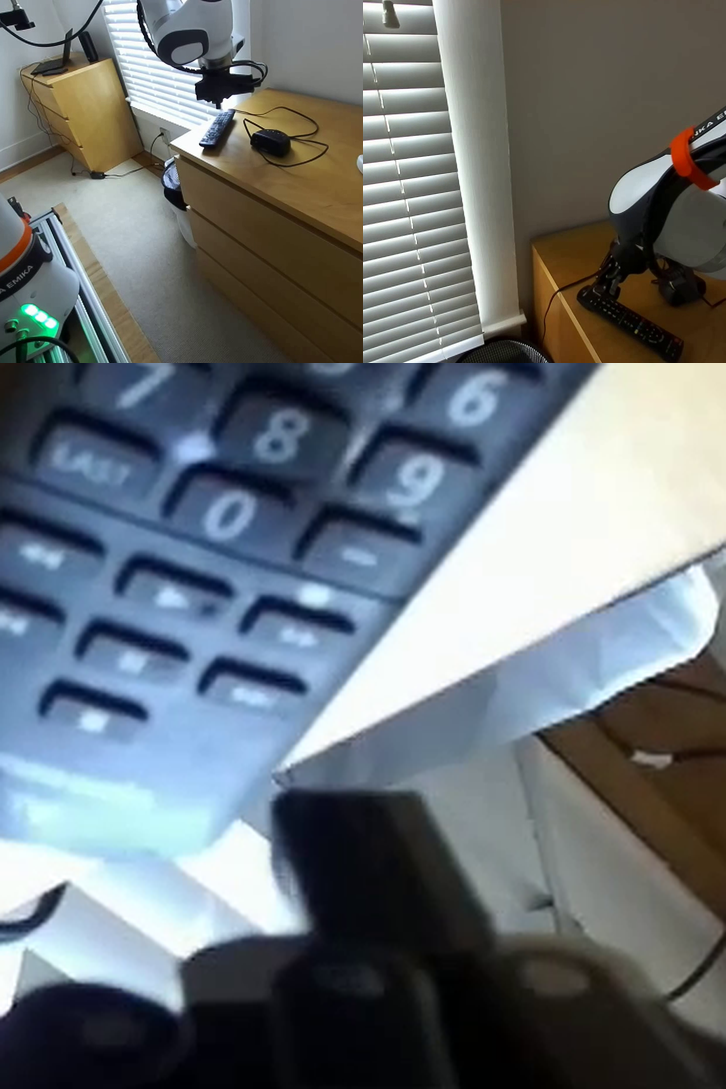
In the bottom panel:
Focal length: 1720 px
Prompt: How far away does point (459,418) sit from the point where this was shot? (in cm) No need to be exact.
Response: 16 centimetres.

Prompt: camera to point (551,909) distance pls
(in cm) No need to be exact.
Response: 128 centimetres.

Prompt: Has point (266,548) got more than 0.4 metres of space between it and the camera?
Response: No.

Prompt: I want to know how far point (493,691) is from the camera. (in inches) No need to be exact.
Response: 37 inches.

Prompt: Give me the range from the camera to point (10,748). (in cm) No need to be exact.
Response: 19 centimetres.

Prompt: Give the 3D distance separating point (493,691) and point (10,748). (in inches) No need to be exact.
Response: 30 inches.

